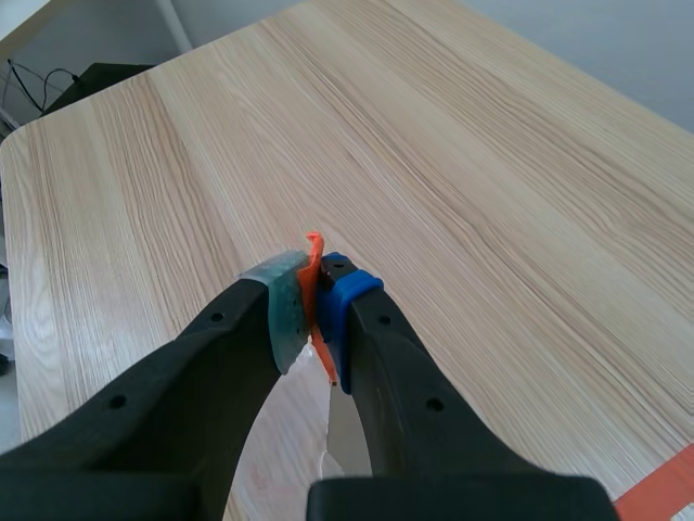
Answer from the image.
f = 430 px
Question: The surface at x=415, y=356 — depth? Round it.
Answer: around 8 centimetres

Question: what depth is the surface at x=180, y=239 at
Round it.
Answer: around 39 centimetres

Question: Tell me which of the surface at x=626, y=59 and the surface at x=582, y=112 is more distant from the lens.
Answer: the surface at x=626, y=59

